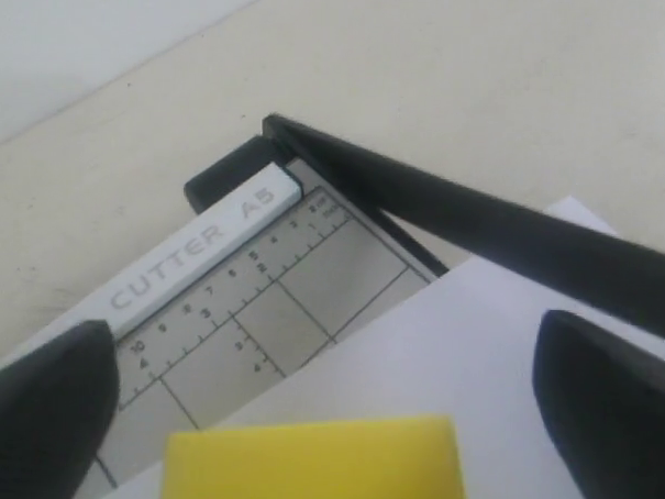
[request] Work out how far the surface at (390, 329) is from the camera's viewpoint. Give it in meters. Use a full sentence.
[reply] The distance between the lens and the surface at (390, 329) is 0.191 meters.
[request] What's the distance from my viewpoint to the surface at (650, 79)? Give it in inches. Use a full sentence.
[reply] In camera coordinates, the surface at (650, 79) has a depth of 11.5 inches.
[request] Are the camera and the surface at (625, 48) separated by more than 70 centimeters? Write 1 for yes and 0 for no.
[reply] 0
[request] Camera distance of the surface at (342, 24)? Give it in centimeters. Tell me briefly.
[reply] The depth of the surface at (342, 24) is 32.3 centimeters.
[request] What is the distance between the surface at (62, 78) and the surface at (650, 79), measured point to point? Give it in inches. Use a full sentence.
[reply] In the real scene, the surface at (62, 78) and the surface at (650, 79) are separated by 12.4 inches, point to point.
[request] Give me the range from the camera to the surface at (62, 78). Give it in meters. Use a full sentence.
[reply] The camera is separated from the surface at (62, 78) by 0.288 meters.
